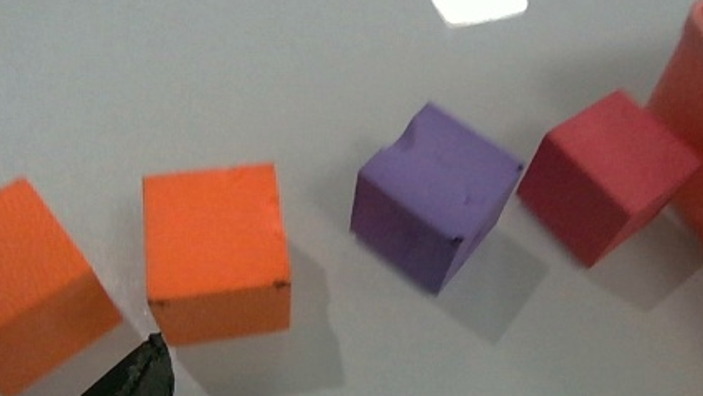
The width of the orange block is 0.058 m.
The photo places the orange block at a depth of 0.279 m.
